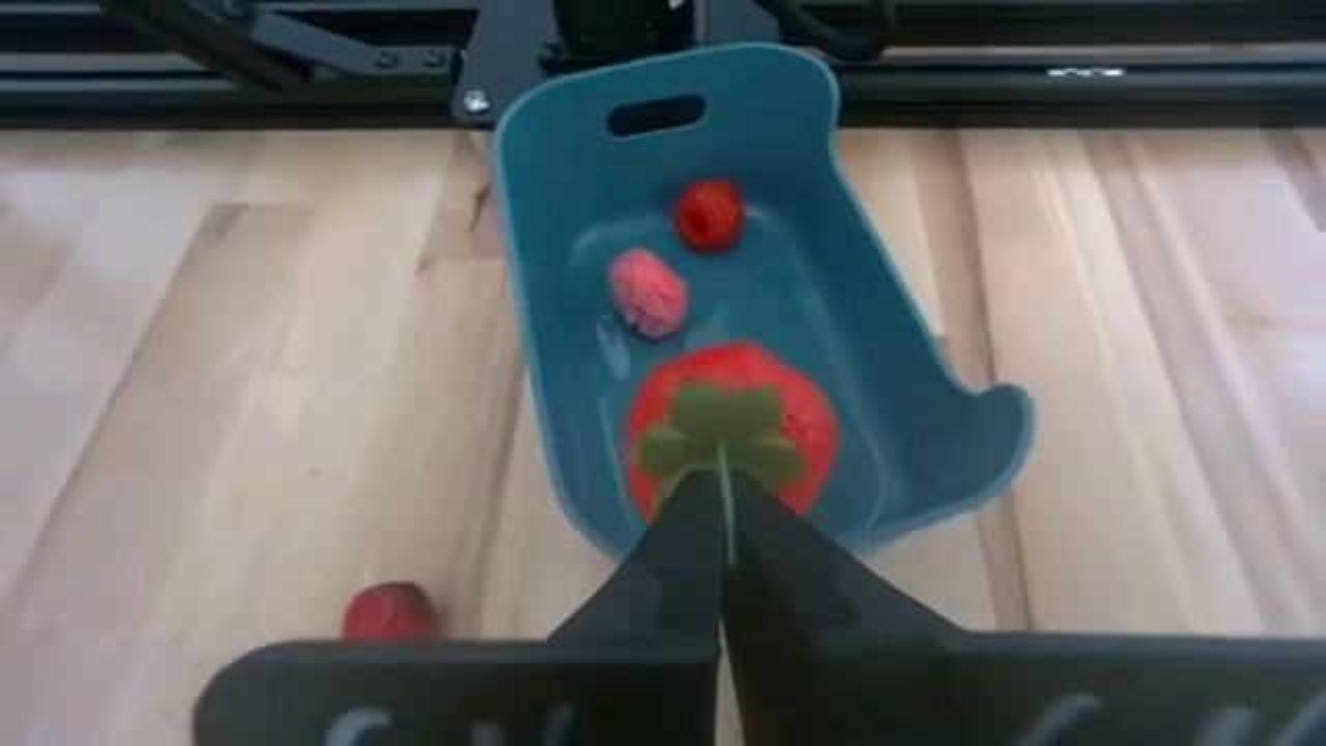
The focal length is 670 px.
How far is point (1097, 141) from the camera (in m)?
0.266
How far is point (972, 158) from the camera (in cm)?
26.4
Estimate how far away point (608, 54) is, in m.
0.253
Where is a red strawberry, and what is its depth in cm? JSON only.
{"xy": [711, 208], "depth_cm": 22.9}
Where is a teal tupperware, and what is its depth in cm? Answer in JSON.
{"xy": [802, 293], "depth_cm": 22.6}
